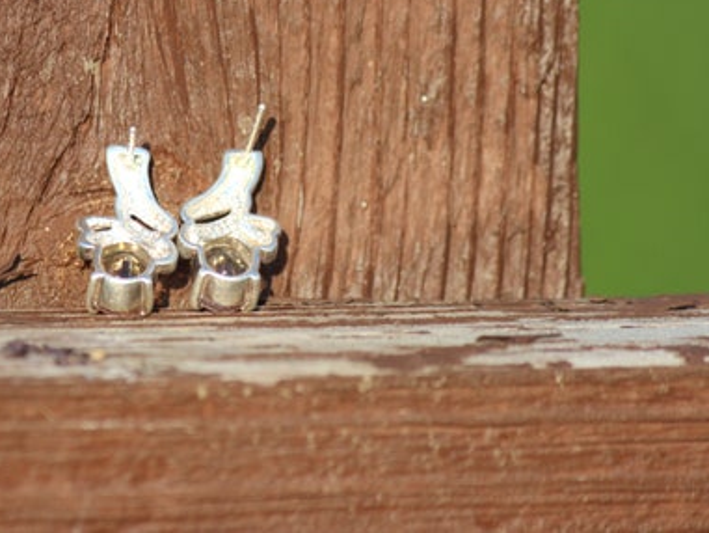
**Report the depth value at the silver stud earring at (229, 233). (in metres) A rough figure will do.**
It's 0.22 metres away.

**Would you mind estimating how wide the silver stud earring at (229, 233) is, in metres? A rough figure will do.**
Probably around 0.01 metres.

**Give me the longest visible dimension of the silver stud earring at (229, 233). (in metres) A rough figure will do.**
Probably 0.02 metres.

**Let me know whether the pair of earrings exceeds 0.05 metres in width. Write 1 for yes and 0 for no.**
0

